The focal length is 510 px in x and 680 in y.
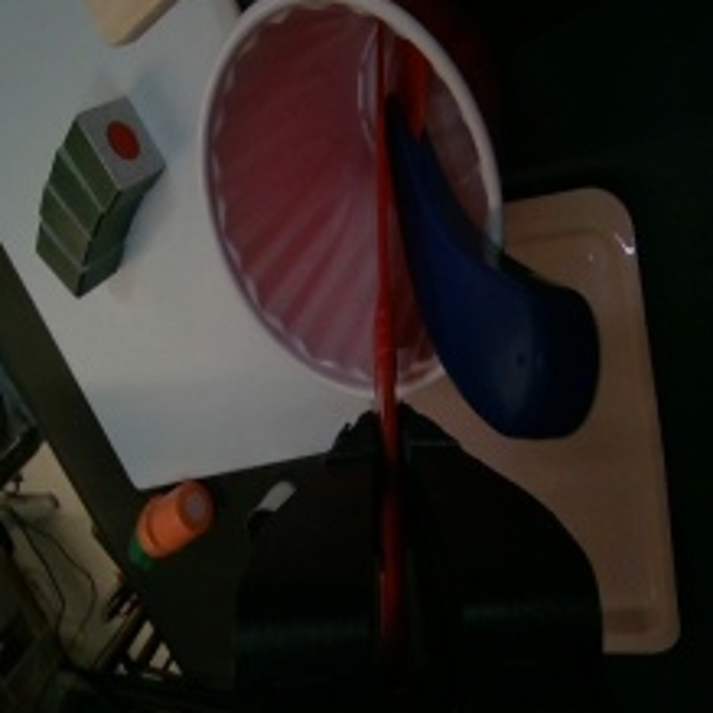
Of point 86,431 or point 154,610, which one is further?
point 154,610

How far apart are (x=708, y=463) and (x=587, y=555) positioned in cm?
7.8

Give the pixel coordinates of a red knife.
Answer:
(389,288)

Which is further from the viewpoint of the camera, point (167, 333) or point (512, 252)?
point (167, 333)

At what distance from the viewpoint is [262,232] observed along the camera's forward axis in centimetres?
18.2

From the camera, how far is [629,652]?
1.029 ft

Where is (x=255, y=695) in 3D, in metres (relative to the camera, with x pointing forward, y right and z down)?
(0.070, -0.014, 0.036)

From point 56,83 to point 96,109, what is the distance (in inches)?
2.40

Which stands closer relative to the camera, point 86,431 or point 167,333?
point 167,333

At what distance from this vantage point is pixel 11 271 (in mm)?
418

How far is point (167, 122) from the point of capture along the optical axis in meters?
0.29

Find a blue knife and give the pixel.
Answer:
[496,304]

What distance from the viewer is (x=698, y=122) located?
19.7cm

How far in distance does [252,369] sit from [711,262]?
260 millimetres

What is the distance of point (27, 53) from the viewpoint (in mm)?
318

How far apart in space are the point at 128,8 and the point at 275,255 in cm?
7.1

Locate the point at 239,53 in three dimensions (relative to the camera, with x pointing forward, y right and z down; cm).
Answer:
(14.4, -3.3, -6.3)

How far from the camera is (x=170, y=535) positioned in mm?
402

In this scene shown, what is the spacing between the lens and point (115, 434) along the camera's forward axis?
0.45 meters
